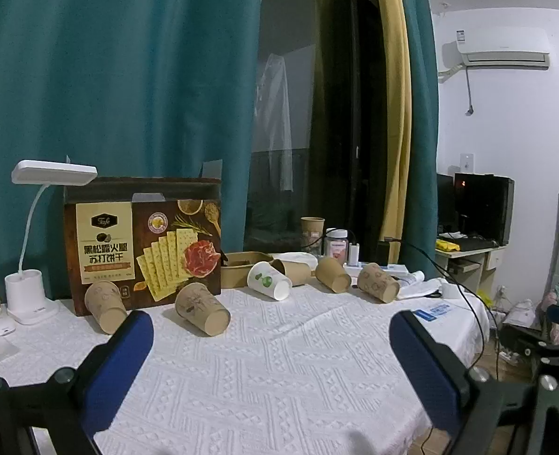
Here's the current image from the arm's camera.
### Next, the distance between point column 258, row 289 and the cracker box seen at column 144, row 245.
roughly 0.273 m

### Need the closer of the white desk lamp seen at column 31, row 280 and the white tablecloth seen at column 254, row 384 to the camera.
the white tablecloth

### How far does the brown tray seen at column 238, row 268 lie from the point of view of this shot?
roughly 0.696 m

### How far apart are the white desk lamp seen at column 31, row 280 and the brown tray seen at column 238, row 268 in real space, point to point?
roughly 0.483 m

### Please identify which of point column 169, row 208 and point column 332, row 43 is nearest the camera.
point column 169, row 208

### Give me the range from the camera to point column 244, row 133.
roughly 0.707 m

### What's the depth of the cracker box seen at column 144, row 245 in this frame?
roughly 0.526 m

### Point column 156, row 20 vs point column 231, row 384, which is nearer the lens?
point column 231, row 384

